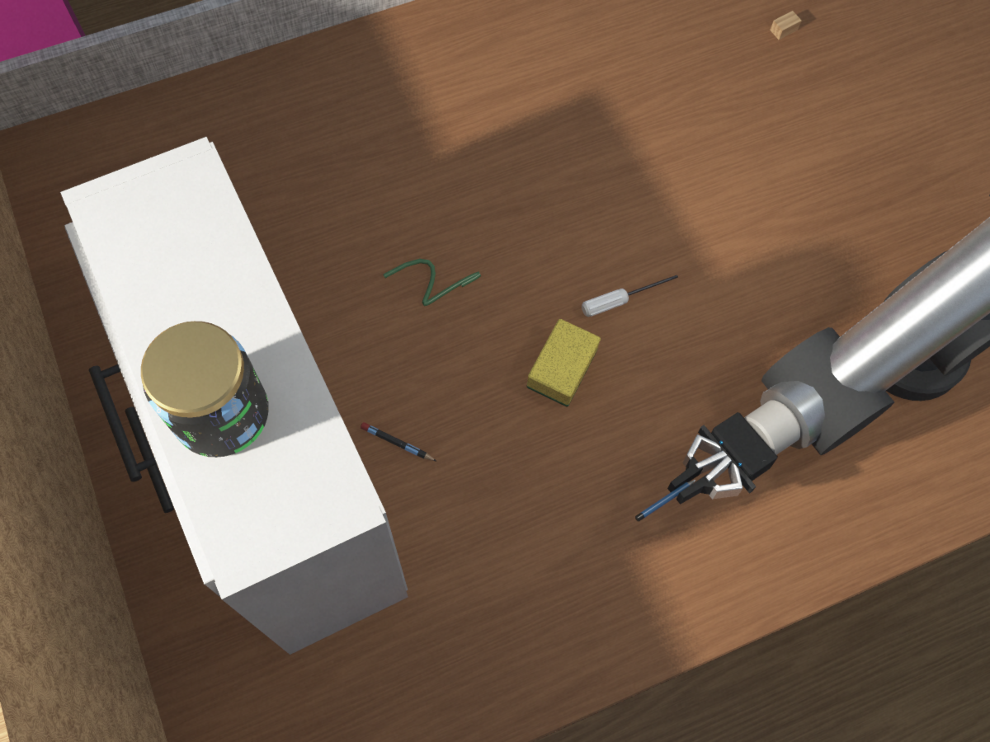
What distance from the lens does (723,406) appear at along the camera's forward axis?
4.516 ft

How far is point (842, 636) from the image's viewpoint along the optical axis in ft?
6.752

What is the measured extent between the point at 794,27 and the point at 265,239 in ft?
2.845

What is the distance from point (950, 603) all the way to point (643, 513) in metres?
1.200

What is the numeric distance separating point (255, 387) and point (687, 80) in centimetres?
95.7

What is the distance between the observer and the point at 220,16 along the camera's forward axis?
149.0 centimetres

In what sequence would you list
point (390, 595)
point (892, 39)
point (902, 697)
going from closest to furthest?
1. point (390, 595)
2. point (892, 39)
3. point (902, 697)

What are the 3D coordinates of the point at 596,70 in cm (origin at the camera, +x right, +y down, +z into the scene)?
(15.5, -45.6, 157.9)

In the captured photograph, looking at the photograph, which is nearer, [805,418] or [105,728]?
[105,728]

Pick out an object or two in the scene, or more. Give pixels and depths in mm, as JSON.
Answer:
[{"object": "block", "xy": [785, 25], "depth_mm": 1594}]

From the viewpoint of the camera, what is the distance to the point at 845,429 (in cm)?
122.2

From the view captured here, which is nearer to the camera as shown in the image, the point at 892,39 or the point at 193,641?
the point at 193,641

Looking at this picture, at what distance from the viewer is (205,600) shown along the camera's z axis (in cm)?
126.4

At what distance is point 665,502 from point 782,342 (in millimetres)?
342

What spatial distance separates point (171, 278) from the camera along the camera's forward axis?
1013mm

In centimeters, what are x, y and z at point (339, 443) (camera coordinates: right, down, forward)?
(-14.2, 6.6, 95.4)

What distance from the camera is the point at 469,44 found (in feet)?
5.223

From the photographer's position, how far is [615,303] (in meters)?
1.412
